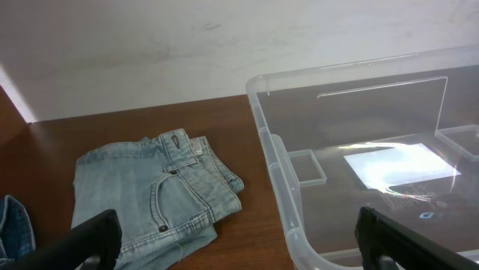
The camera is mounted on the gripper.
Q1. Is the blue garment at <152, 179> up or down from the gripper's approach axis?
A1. down

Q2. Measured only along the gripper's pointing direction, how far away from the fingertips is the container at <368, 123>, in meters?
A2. 0.280 meters

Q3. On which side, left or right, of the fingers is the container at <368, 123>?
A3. right

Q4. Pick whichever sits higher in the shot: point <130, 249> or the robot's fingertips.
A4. the robot's fingertips

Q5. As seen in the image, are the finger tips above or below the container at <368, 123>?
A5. below

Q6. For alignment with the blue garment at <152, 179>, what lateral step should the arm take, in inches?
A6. left 4.9 inches

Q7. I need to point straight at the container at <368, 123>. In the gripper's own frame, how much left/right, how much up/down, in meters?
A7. right 0.202 meters and down 0.078 meters

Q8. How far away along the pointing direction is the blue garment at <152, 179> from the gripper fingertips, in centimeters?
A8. 20.8 centimeters

